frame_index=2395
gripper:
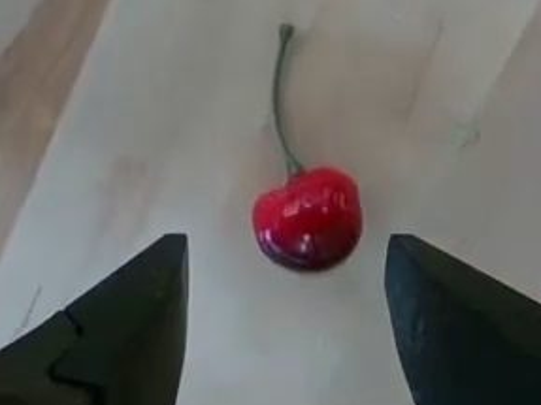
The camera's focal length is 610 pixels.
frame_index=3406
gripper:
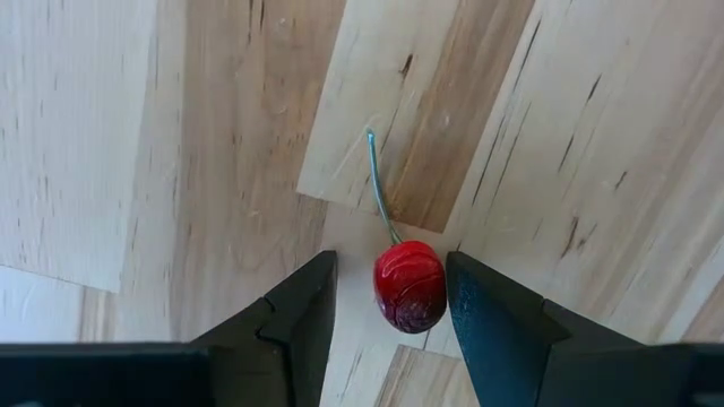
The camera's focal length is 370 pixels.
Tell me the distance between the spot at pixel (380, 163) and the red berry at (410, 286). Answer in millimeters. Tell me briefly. Approximately 34 millimetres.
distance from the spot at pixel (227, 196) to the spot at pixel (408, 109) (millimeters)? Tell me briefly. Around 56 millimetres, point to point.
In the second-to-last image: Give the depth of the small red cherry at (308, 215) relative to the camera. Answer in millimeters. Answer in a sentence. I'd say 136 millimetres.
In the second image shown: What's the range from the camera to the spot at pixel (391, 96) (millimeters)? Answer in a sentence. I'd estimate 96 millimetres.
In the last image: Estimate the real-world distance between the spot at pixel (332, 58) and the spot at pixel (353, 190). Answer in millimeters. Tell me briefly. Around 35 millimetres, point to point.
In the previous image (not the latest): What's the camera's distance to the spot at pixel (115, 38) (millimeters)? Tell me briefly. Somewhere near 142 millimetres.
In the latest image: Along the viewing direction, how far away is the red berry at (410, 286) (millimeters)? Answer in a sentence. The camera is 98 millimetres from the red berry at (410, 286).
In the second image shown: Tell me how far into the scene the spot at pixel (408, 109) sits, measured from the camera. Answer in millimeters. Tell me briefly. Roughly 97 millimetres.
